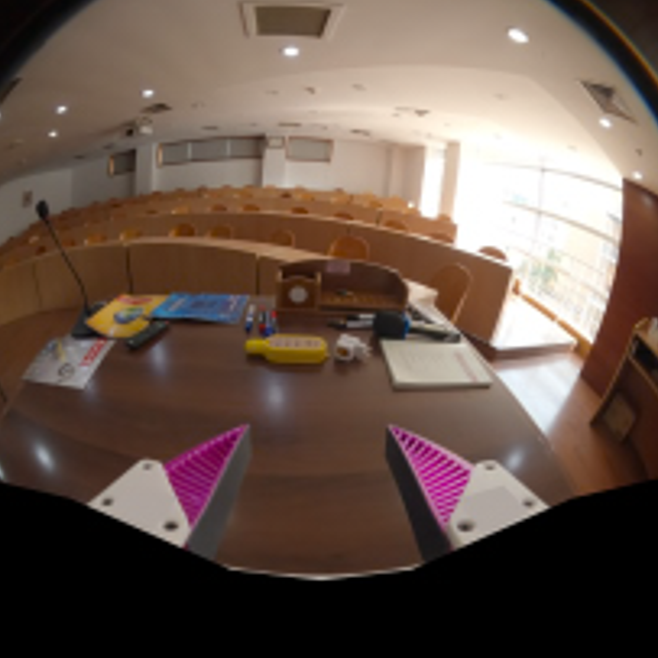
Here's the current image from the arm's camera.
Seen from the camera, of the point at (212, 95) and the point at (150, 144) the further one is the point at (150, 144).
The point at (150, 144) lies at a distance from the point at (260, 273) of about six hundred thirty-six centimetres.
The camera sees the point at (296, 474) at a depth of thirty-seven centimetres.
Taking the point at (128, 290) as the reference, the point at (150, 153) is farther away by two hundred fifty-three centimetres.
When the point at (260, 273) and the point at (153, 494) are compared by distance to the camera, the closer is the point at (153, 494).
